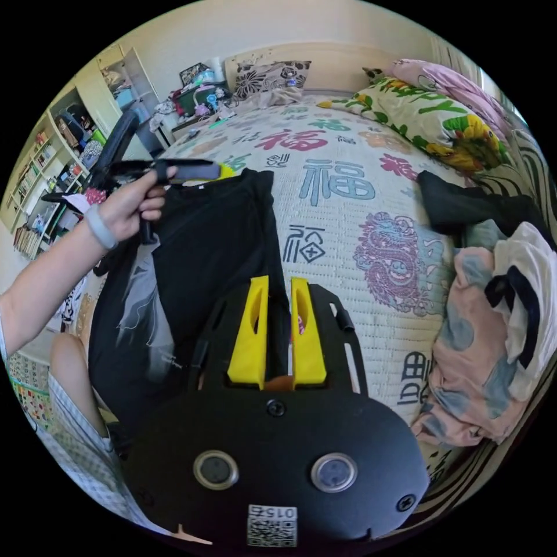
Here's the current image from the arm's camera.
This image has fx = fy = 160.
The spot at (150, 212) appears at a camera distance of 19.4 cm.
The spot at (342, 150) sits 30.9 cm from the camera.
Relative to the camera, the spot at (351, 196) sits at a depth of 23.9 cm.
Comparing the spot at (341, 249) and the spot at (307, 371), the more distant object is the spot at (341, 249).
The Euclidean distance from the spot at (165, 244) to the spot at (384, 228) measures 38.6 cm.
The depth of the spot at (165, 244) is 26.7 cm.
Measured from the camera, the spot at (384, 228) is 20.9 cm away.
